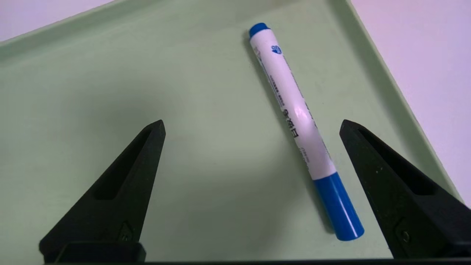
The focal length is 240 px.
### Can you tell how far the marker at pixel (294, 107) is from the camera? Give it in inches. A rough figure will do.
6

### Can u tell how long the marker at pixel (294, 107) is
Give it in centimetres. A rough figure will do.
14

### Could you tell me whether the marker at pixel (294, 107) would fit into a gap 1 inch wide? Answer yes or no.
yes

